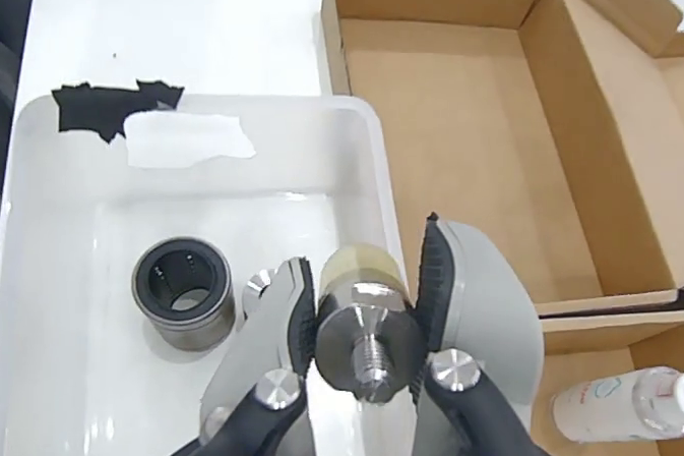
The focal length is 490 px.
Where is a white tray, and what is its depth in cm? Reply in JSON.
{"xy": [86, 398], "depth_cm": 29.3}
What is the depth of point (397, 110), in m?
0.424
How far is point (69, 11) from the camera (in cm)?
39.7
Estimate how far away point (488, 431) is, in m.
0.079
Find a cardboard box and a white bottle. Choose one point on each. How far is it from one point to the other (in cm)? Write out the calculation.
Cardboard box: pixel (560, 118), depth ≈ 44.2 cm
White bottle: pixel (656, 402), depth ≈ 25.9 cm
Offset across the image ≈ 20.8 cm
Depth offset = 44.2 − 25.9 = 18.3 cm
Straight-line distance = √(offset across the image² + depth offset²) = √(20.8² + 18.3²) = 27.7 cm
